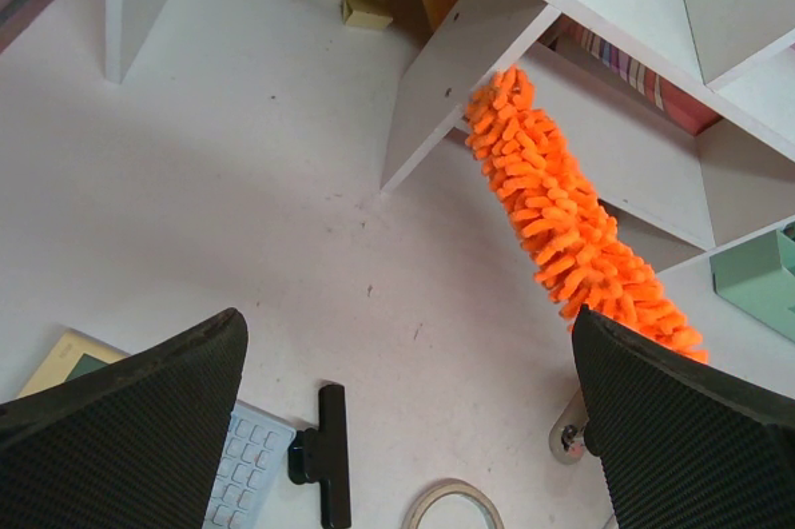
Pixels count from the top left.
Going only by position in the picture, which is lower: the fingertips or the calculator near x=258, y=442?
The calculator near x=258, y=442.
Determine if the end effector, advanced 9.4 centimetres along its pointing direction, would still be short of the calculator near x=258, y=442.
No.
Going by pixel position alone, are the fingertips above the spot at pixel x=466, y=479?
Yes.
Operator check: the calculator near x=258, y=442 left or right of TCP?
left
